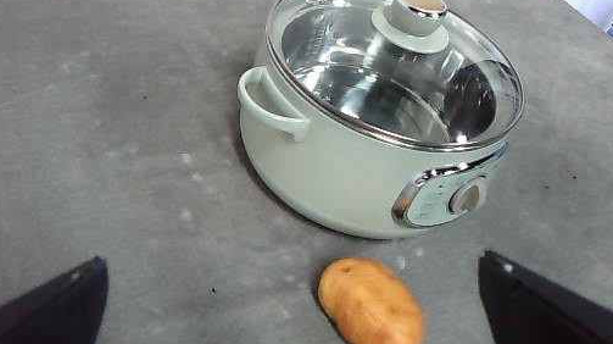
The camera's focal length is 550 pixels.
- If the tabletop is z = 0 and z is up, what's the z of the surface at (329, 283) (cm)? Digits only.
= 2.8
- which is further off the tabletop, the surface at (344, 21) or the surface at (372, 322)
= surface at (344, 21)
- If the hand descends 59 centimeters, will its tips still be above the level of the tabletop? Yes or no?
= no
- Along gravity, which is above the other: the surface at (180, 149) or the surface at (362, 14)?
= surface at (362, 14)
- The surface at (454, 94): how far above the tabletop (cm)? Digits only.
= 8.5
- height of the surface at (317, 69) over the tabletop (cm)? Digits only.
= 7.2
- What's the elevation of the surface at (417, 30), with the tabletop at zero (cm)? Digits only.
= 17.6
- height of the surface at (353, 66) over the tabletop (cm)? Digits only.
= 7.2
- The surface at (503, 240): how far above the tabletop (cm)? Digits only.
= 0.0
